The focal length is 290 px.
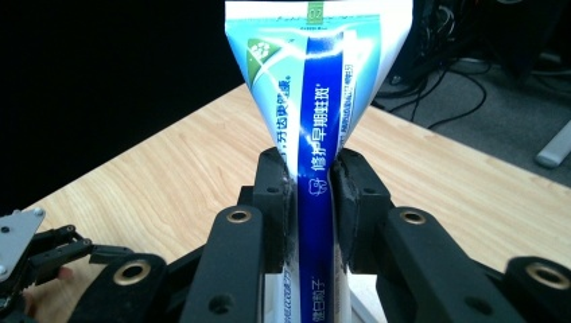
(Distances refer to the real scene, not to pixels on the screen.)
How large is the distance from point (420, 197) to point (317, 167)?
0.889 feet

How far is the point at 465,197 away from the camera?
31.0 centimetres

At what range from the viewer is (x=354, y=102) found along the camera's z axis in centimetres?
8.6

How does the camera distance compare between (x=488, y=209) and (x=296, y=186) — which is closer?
(x=296, y=186)

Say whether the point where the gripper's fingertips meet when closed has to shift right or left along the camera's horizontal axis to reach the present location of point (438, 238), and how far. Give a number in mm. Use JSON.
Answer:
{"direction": "right", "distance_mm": 25}

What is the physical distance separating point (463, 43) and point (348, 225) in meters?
1.827

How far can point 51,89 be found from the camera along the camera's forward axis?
0.564m

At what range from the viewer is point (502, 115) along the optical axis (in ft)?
4.188

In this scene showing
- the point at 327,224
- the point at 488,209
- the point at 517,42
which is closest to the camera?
the point at 327,224

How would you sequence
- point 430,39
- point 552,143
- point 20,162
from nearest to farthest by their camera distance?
point 20,162 < point 552,143 < point 430,39

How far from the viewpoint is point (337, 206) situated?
88mm

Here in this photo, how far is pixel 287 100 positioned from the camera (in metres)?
0.086

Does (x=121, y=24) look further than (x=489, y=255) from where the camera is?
Yes

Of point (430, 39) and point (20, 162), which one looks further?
point (430, 39)

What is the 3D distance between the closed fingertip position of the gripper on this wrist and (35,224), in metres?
0.226

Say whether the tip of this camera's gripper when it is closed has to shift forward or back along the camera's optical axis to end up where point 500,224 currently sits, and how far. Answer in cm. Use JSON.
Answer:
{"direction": "forward", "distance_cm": 17.2}

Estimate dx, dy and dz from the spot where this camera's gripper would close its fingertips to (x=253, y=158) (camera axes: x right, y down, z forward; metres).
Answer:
(-0.051, -0.011, 0.289)

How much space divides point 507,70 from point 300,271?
160.3 centimetres

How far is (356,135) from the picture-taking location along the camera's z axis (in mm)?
403

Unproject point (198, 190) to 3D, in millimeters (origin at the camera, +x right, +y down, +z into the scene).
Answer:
(-110, 37, 374)

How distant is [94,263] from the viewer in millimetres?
295

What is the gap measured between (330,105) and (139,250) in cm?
31.7

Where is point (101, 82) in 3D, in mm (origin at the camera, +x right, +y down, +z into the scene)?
(-392, -168, 622)

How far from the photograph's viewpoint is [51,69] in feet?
1.810

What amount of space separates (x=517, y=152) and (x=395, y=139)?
3.462 ft

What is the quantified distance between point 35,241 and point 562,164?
1472mm

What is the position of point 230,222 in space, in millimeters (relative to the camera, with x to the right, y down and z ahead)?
(-13, 15, 70)
